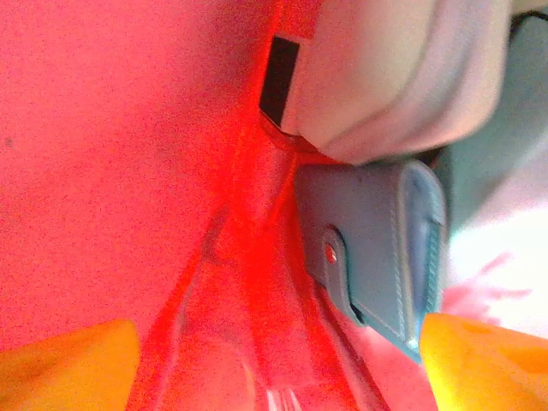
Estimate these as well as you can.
| the point at (501, 385) depth | 0.062 m |
| line length the point at (506, 372) to the point at (467, 341) | 0.012 m |
| the point at (445, 339) depth (from camera) | 0.081 m |
| line length the point at (44, 359) to the point at (482, 346) | 0.094 m |
| Euclidean the point at (445, 339)–the point at (501, 385) | 0.019 m |
| the point at (54, 365) distance to camera | 0.068 m |
| the point at (482, 346) distance from lens | 0.070 m |
